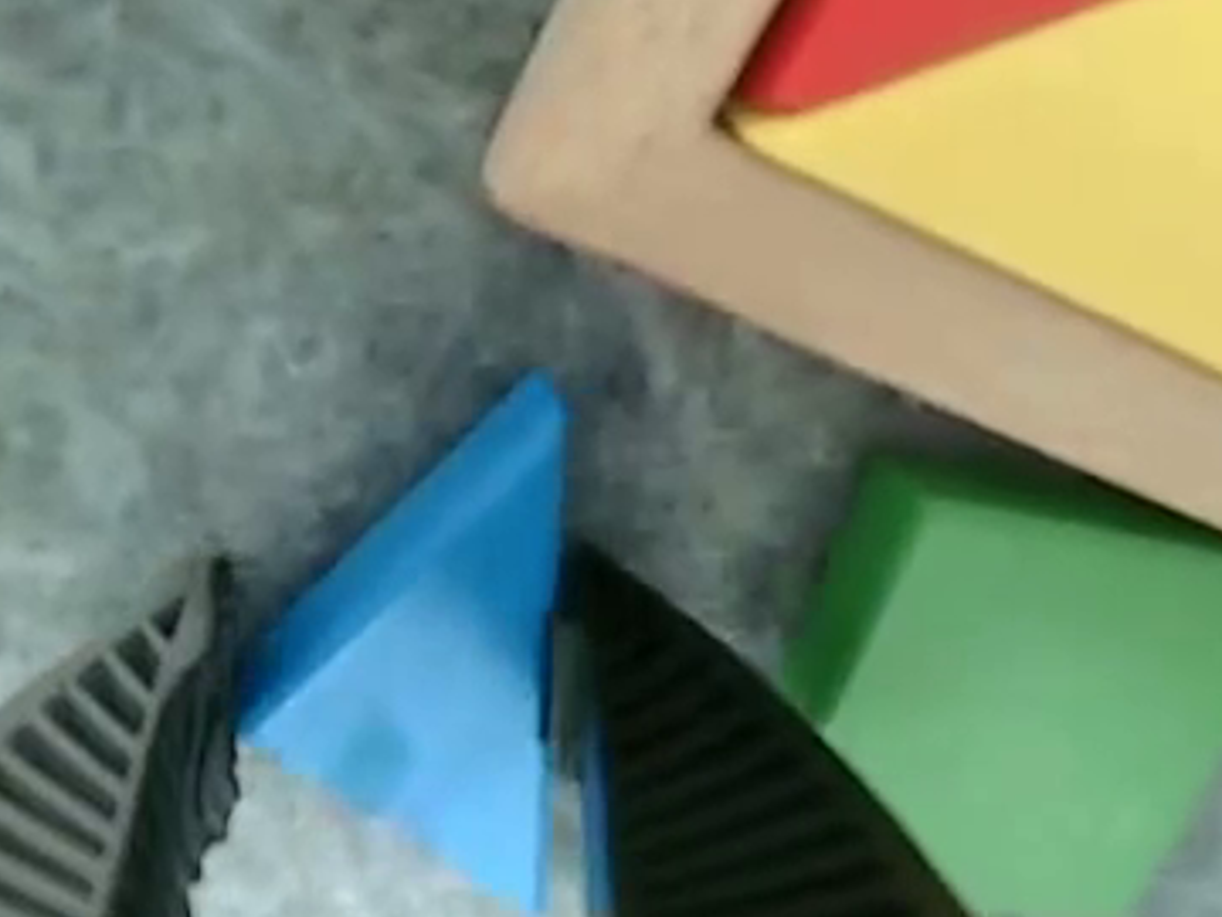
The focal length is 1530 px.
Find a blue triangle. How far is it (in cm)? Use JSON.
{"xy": [436, 643], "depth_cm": 11.1}
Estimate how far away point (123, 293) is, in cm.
10.5
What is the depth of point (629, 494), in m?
0.115
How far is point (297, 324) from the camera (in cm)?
10.7
